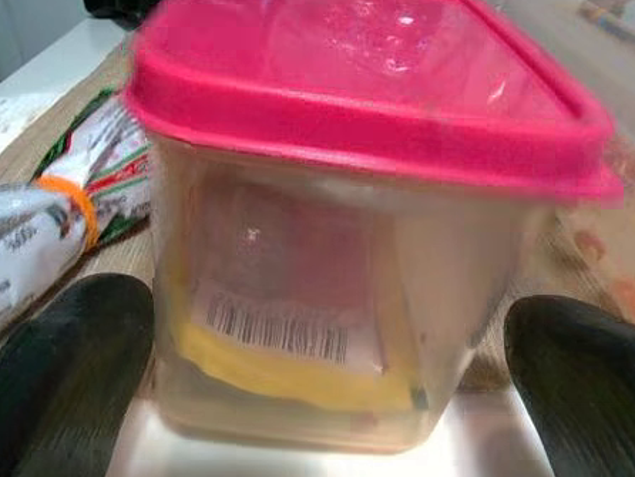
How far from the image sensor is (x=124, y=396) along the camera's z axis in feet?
0.290

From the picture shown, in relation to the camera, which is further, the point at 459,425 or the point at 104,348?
the point at 459,425

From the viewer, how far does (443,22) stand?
0.429ft

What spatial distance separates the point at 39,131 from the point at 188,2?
0.143m

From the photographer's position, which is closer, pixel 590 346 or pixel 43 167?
pixel 590 346

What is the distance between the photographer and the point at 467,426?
0.118m

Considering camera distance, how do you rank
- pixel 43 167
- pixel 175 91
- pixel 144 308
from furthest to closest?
1. pixel 43 167
2. pixel 144 308
3. pixel 175 91

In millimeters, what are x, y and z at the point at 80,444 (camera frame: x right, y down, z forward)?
(-29, 26, 69)

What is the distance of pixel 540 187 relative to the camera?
0.239ft

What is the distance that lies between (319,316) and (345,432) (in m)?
0.027

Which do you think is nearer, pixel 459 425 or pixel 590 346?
pixel 590 346

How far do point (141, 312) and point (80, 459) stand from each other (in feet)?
0.096

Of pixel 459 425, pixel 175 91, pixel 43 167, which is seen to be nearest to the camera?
pixel 175 91

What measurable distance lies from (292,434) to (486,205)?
59 millimetres

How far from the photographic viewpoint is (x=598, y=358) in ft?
0.251

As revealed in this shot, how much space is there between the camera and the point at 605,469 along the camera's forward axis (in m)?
0.073

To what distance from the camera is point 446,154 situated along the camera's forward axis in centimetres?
7.1

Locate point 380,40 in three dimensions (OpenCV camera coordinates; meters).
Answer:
(0.013, -0.042, 0.124)

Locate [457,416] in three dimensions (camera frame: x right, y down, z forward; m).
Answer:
(0.029, 0.037, 0.120)

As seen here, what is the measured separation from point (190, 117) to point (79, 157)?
95 millimetres

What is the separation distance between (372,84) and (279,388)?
0.059 meters

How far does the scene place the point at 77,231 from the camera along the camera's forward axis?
0.448 feet

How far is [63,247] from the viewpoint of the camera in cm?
13.2
